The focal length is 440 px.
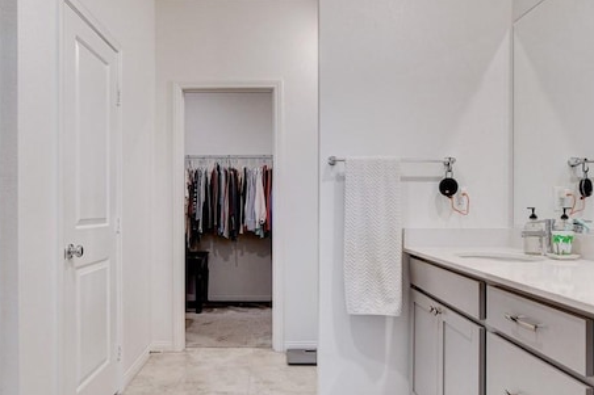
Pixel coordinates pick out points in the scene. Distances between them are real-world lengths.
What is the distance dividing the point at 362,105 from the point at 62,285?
1.67m

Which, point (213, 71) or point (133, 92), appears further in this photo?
point (213, 71)

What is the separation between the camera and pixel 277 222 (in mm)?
3268

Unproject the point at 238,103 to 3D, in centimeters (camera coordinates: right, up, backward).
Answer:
(-71, 113, -518)

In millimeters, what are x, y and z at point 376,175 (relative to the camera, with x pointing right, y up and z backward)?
(388, 110, -2196)

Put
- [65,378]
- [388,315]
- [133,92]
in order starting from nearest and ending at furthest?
[65,378] < [388,315] < [133,92]

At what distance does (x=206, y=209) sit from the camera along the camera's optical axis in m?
4.80

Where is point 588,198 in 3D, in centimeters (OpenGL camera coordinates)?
(119, -1, -188)

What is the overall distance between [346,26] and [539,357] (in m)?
1.75

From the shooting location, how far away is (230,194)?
4.80 metres

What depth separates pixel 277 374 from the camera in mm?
2837

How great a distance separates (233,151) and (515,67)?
3399 millimetres

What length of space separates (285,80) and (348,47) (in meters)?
1.08

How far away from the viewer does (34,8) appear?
1594mm

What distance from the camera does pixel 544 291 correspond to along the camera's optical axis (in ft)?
3.65

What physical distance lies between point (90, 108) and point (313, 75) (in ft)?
5.69

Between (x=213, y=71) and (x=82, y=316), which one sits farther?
(x=213, y=71)

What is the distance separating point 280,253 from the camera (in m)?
3.25

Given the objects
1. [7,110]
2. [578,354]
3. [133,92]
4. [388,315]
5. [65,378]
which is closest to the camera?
[578,354]

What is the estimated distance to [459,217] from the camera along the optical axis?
7.65ft

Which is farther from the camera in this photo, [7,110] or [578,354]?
[7,110]

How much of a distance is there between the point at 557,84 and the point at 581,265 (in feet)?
2.82

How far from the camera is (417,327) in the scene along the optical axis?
7.11ft
